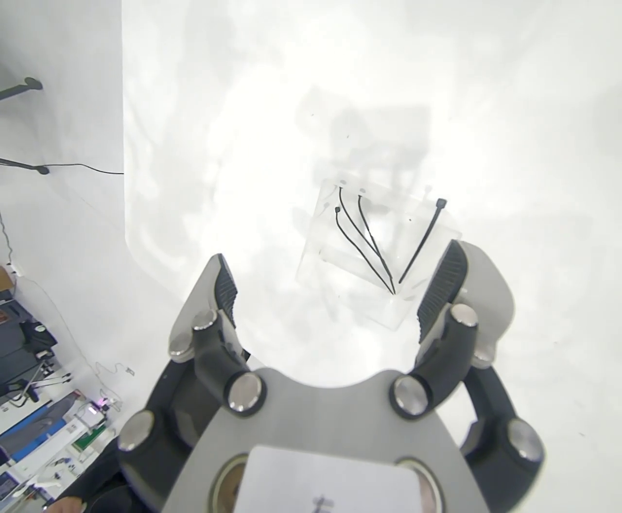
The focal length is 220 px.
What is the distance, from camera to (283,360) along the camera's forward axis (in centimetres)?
30.1

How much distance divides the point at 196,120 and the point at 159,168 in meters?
0.08

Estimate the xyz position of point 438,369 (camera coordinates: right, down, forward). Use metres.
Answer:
(0.032, 0.038, 0.064)

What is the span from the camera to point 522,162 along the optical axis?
5.31 inches

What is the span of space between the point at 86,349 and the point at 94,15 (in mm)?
3325

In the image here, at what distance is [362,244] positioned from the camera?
0.19 metres

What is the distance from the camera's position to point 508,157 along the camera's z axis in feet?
0.45

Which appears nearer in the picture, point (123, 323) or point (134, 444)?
point (134, 444)

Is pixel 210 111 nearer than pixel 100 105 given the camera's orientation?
Yes

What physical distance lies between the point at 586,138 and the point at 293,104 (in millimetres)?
186

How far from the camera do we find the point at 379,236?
0.18m

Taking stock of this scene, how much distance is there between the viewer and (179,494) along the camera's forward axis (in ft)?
0.14

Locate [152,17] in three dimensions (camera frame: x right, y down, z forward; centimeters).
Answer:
(-15.1, -18.9, 18.3)

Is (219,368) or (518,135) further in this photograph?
(518,135)

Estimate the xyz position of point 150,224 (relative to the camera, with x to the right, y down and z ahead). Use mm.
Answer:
(-238, -20, 288)

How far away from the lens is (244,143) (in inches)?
7.71

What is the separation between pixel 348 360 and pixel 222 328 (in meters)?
0.21

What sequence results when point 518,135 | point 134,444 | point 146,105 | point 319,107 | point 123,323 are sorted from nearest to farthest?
point 134,444 < point 518,135 < point 319,107 < point 146,105 < point 123,323

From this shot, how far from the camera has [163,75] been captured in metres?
0.20

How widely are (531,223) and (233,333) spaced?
0.620 ft

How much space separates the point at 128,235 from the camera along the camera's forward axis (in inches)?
12.38

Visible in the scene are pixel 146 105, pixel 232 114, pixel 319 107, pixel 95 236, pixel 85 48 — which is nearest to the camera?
pixel 319 107

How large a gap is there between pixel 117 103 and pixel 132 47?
4.619 ft
